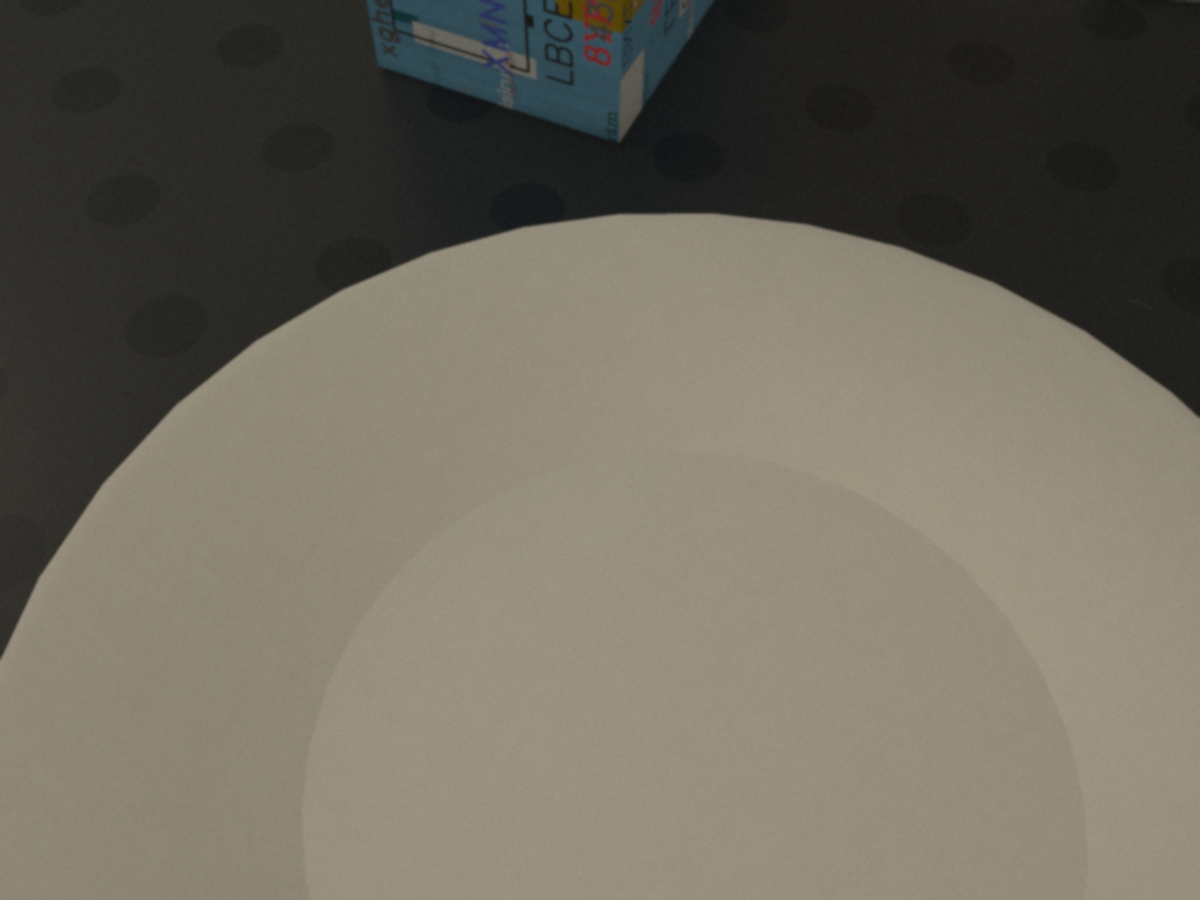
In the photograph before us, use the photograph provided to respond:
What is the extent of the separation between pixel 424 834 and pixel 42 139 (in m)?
0.195

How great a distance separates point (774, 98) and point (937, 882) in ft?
0.615

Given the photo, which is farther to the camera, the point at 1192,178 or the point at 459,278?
the point at 1192,178

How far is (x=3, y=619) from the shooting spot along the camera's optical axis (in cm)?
21.7

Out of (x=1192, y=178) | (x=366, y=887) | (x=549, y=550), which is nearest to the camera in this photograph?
(x=366, y=887)

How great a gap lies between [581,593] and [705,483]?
0.033 m

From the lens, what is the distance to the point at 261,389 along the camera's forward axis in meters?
0.222

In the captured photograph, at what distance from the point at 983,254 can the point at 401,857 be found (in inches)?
6.92

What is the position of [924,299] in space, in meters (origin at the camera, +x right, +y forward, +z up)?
(0.063, 0.236, 0.029)

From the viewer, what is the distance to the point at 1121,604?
0.208 metres

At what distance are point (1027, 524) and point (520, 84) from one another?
15.3 cm

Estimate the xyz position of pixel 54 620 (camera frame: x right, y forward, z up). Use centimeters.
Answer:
(-8.8, 19.5, -2.7)

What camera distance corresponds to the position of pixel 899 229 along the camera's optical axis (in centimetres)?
27.1

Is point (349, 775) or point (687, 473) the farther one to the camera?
point (687, 473)

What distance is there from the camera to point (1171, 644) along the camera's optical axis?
0.203 meters

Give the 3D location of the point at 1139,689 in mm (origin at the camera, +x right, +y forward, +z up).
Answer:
(90, 201, -40)

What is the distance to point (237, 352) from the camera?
0.823 feet

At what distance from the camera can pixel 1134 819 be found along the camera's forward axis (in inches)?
7.52

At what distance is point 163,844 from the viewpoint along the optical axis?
18.3cm

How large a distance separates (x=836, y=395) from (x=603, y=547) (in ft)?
0.179

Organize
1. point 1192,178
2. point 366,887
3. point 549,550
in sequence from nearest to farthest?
1. point 366,887
2. point 549,550
3. point 1192,178

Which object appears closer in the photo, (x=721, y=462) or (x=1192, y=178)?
(x=721, y=462)

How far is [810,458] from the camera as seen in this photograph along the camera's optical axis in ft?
0.757
